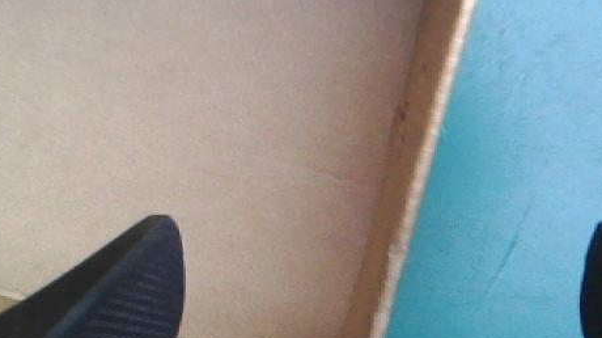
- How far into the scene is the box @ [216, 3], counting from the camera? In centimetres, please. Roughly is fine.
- 25 cm
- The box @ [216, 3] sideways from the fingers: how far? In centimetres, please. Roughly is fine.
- 6 cm left
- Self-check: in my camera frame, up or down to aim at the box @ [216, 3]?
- up
